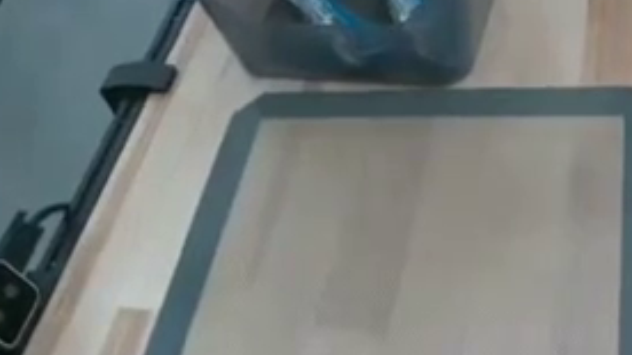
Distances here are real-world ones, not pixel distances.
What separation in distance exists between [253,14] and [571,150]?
0.236 metres

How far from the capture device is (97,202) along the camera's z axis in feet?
1.775

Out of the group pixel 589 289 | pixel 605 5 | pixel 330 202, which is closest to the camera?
pixel 589 289

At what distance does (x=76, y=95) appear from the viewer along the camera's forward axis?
1987mm

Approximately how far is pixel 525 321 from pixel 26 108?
72.59 inches

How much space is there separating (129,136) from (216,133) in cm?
7.2

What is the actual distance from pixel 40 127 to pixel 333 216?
1.633m

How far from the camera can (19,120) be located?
1.986 metres

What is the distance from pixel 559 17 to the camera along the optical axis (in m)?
0.531

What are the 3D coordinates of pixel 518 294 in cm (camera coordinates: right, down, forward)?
(11.3, 6.5, 40.3)

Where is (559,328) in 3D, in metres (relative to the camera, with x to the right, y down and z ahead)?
(0.131, 0.081, 0.383)

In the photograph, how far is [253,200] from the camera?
501 millimetres

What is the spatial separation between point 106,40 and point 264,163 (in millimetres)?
1703

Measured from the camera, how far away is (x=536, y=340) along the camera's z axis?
38.3cm

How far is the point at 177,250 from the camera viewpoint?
491 mm

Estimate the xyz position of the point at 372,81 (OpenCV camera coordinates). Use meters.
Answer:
(0.041, -0.067, 0.541)

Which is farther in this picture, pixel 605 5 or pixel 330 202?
pixel 605 5

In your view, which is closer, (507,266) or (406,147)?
(507,266)

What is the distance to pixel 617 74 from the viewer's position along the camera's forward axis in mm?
483

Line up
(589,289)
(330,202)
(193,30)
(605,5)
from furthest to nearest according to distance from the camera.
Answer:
(193,30) > (605,5) > (330,202) > (589,289)

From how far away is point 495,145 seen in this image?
1.553ft

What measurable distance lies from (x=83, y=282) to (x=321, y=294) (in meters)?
0.166

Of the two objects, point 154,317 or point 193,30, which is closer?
point 154,317
